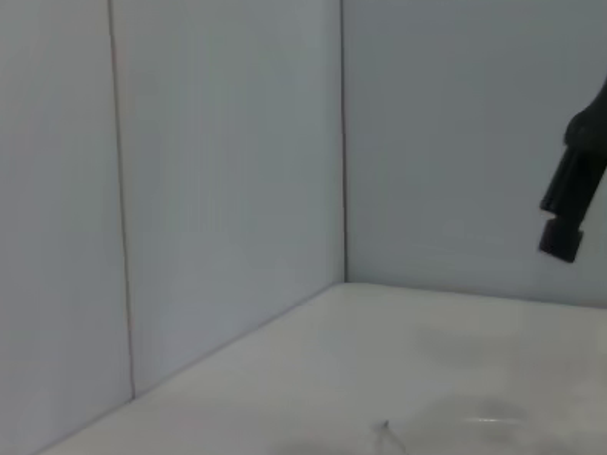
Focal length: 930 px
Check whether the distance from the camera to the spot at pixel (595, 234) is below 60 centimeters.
No.
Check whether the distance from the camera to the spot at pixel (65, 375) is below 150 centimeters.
Yes.
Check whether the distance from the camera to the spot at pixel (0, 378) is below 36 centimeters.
No.
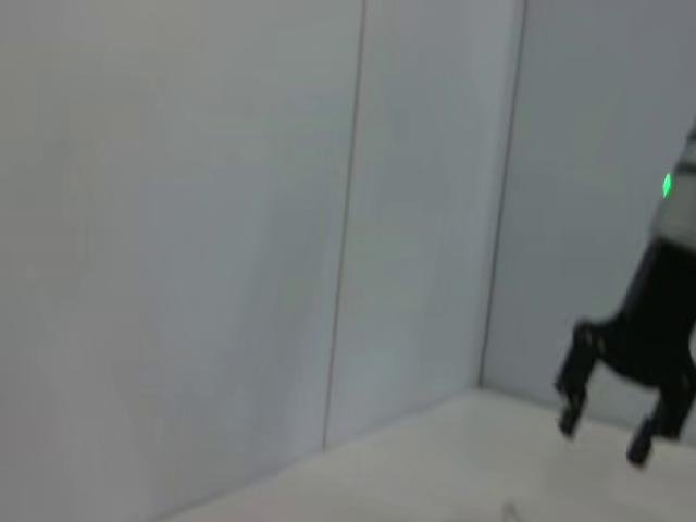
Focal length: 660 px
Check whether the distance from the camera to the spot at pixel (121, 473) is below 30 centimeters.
No.
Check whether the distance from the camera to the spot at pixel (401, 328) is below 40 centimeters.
No.
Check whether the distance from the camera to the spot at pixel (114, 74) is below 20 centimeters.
No.
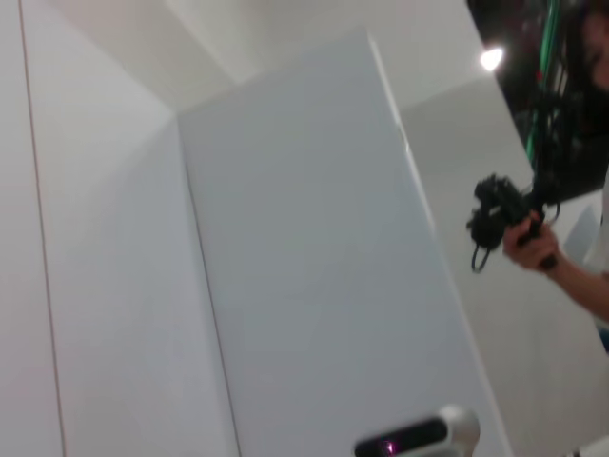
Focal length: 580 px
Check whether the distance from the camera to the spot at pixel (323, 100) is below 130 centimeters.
Yes.
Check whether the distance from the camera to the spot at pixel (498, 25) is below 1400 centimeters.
Yes.
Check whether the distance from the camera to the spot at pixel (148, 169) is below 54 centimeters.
No.
